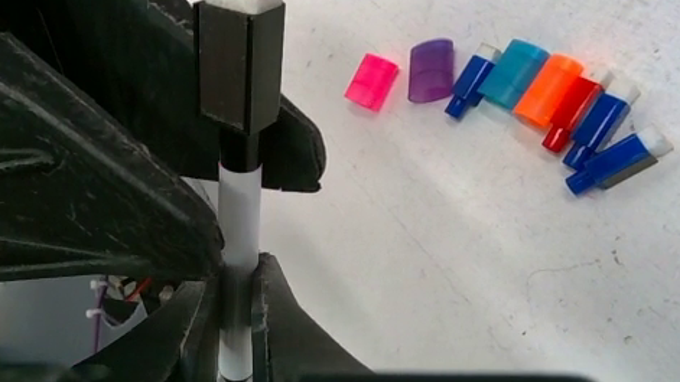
Prompt: How far to the side of the end effector does the black cap located at (241, 65) lie? Reply in plain English.
Response: My estimate is 0.1 in right.

Prompt: The thin white barrel located at (240, 198) — depth? Reply in plain English.
Response: The depth is 4.7 in.

Prompt: Depth to the black cap located at (241, 65), please. Reply in plain English.
Response: Depth: 3.9 in.

